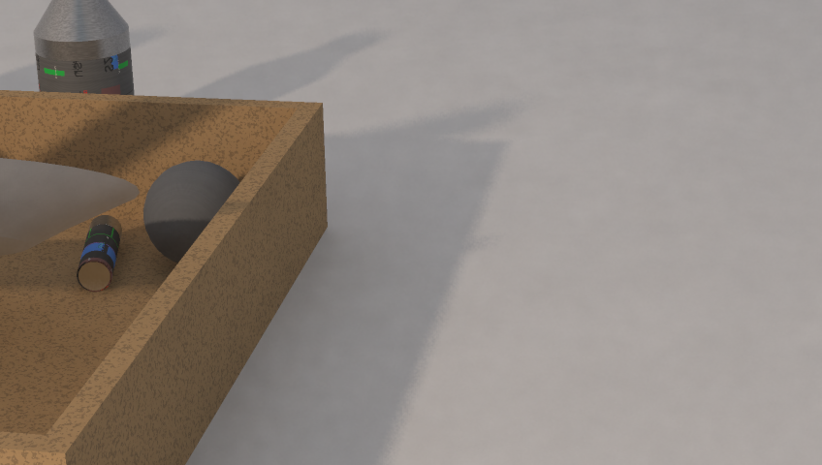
Q: Is it more than 140 centimeters from the camera to the battery located at x=99, y=253? (yes/no)
A: no
Q: Is it more than 130 centimeters from the camera to the ball located at x=185, y=204? (yes/no)
A: no
Q: Is it more than 200 centimeters from the camera to the surface at x=144, y=197? (yes/no)
A: no
Q: Is it more than 300 centimeters from the camera to the surface at x=703, y=88? (yes/no)
A: no
Q: Is it more than 170 centimeters from the camera to the surface at x=103, y=310? (yes/no)
A: no
Q: Is it more than 60 centimeters from the camera to the surface at x=218, y=88? (yes/no)
A: yes
Q: Give the depth of the surface at x=433, y=108 relative to the camera.
A: 119.1 centimeters
